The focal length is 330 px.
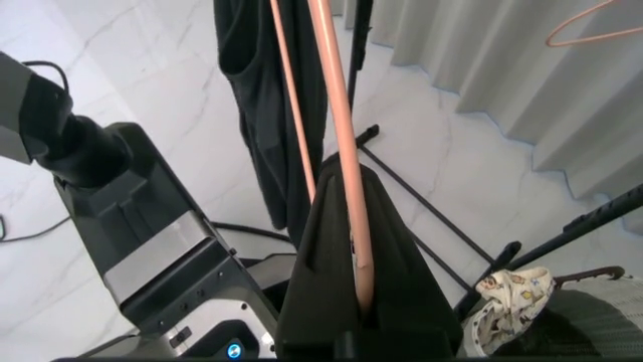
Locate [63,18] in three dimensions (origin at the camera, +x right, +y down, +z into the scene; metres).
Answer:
(-1.492, -0.943, 1.872)

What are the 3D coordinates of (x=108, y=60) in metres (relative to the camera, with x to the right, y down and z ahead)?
(-1.111, -0.627, 1.689)

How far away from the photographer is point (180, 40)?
1.743 meters

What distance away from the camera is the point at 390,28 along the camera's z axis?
1.646 m

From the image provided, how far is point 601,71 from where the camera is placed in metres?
1.036

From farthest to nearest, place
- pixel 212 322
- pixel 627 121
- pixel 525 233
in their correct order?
pixel 525 233 → pixel 627 121 → pixel 212 322

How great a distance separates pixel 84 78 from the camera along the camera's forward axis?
1.626 metres

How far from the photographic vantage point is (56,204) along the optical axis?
1239mm

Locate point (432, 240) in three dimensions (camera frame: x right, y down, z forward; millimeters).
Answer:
(420, 224, 1205)

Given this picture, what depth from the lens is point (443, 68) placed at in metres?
1.495

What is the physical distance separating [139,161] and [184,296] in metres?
0.216

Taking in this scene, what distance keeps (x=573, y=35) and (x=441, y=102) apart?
1.911 feet

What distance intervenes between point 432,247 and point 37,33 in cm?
236.6

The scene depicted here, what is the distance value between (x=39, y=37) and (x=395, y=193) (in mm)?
2119

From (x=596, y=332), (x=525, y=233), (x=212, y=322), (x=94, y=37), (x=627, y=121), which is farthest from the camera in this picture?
(x=94, y=37)

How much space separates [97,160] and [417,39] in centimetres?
149.4

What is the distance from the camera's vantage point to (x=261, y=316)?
15.67 inches

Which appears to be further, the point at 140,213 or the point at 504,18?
the point at 504,18

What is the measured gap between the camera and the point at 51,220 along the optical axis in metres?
1.206

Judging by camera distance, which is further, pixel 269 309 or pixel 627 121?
pixel 627 121

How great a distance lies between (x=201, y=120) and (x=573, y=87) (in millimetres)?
1474

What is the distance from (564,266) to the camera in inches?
45.80

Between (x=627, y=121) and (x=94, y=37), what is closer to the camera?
(x=627, y=121)
